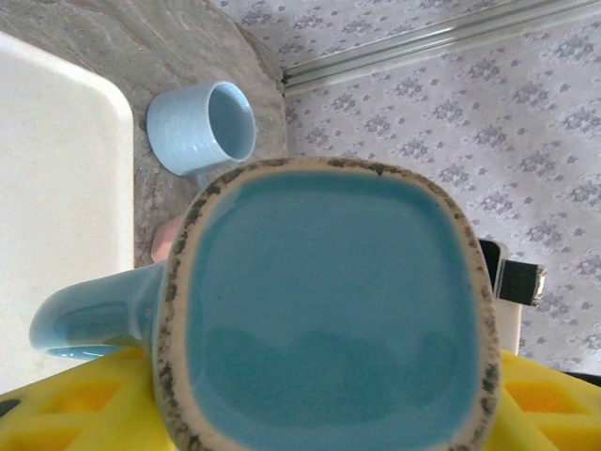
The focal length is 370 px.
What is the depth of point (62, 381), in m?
0.067
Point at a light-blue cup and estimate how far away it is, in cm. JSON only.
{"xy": [206, 127], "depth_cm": 38.1}
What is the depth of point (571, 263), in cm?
58.3
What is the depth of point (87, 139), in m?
0.345
